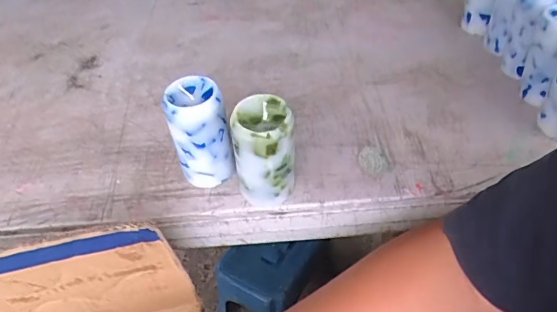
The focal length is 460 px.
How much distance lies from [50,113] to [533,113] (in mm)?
531

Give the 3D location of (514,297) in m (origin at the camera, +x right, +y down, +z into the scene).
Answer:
(0.155, 0.093, 0.306)

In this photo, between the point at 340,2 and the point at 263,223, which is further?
the point at 340,2

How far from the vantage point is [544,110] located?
17.42 inches

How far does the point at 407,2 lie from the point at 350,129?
34.5 cm

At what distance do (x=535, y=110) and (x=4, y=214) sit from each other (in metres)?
0.54

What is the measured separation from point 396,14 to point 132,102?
15.88 inches

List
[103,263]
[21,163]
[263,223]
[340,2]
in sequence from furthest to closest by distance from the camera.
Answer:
[340,2]
[21,163]
[263,223]
[103,263]

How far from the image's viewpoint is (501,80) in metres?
0.53

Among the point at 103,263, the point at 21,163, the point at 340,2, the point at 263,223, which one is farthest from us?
the point at 340,2

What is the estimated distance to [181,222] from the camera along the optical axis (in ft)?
1.35

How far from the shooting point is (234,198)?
415 millimetres

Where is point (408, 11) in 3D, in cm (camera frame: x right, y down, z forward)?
(19.3, -21.5, 68.2)

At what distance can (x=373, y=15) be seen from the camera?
66.0cm

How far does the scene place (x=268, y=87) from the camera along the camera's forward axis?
54.1 centimetres

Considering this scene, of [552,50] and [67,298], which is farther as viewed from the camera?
[552,50]

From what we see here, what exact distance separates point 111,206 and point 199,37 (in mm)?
302

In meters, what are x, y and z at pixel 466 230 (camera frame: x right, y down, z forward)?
(0.138, 0.055, 0.339)

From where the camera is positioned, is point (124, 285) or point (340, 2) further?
point (340, 2)

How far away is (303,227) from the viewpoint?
419 mm

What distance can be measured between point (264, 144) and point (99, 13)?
0.52m

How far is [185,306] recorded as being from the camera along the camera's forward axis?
0.41m

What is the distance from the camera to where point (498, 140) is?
1.476 feet
